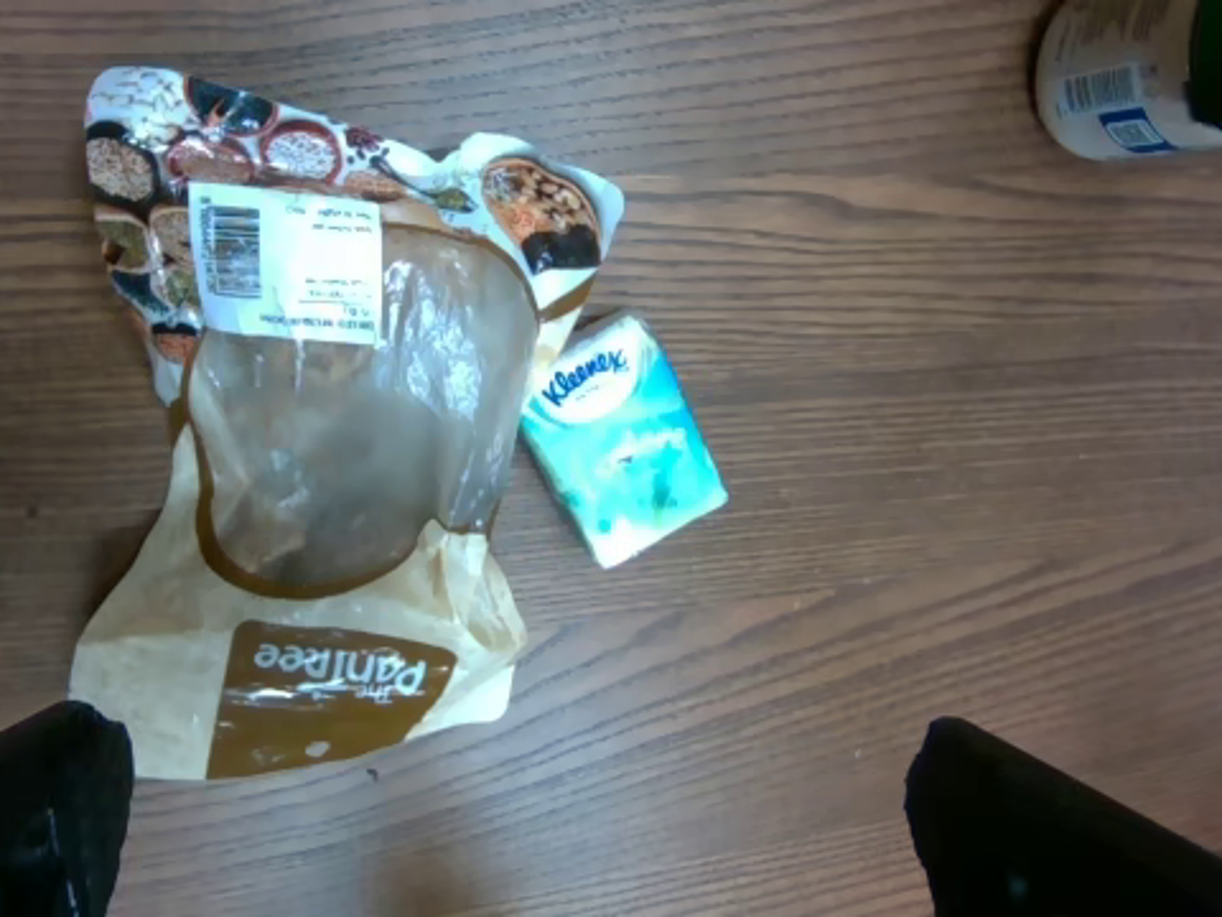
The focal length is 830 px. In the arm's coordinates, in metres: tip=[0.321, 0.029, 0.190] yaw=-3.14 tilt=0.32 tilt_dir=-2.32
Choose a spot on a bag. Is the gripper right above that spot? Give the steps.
Bag: pixel (319, 485)
Where the gripper would land: (392, 458)
Offset right in the picture ~ -0.021 m
Offset up in the picture ~ -0.008 m
Picture right, in the arm's axes = (cos(yaw), sin(yaw)) = (cos(-3.14), sin(-3.14)) = (-1.000, -0.002)
Picture up, in the arm's axes = (-sin(yaw), cos(yaw)) = (0.002, -1.000)
Move = offset right * picture right + offset up * picture up = -0.021 * (-1.000, -0.002) + (-0.008) * (0.002, -1.000) = (0.021, 0.008) m
Goal = tip + move = (0.321, 0.029) + (0.021, 0.008) = (0.342, 0.037) m
Distance to move = sqrt(0.021**2 + 0.008**2) = 0.022 m
Lined up (within 0.02 m)? 0.022 >= 0.02, so no
